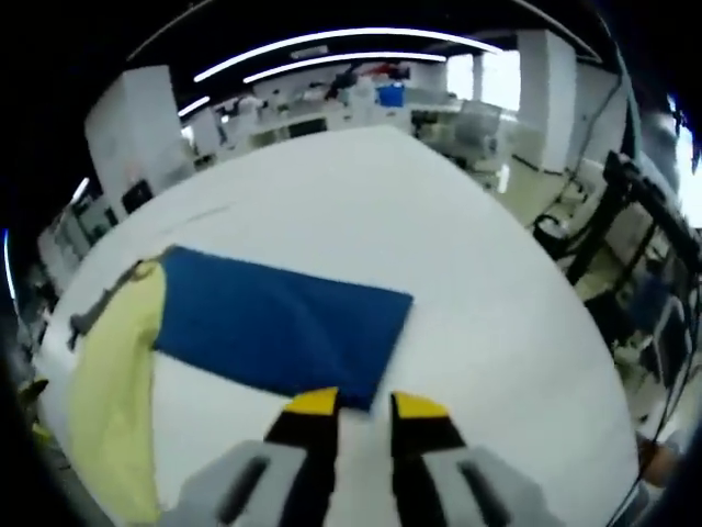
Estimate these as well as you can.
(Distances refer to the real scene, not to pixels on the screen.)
Input: how far the spot at (416, 384) from the spot at (490, 412)
Output: 5.5 centimeters
Input: Guess how far the spot at (324, 307) is from the lens.
Output: 17.8 centimeters
Input: Give me the depth of the spot at (416, 384).
Output: 13.7 centimeters
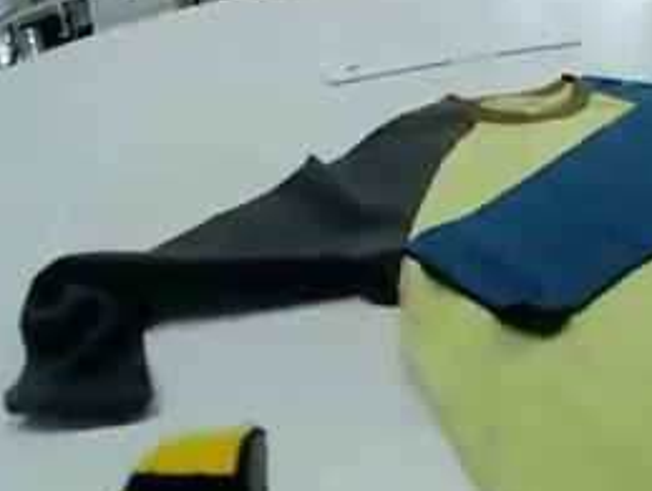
Input: how far the spot at (157, 144) from the spot at (366, 222)
Output: 24.9 centimeters
Input: Guess how far the spot at (89, 230) is from the lens.
Output: 37.0 centimeters
Input: Give me the depth of the spot at (230, 152).
Output: 42.5 centimeters
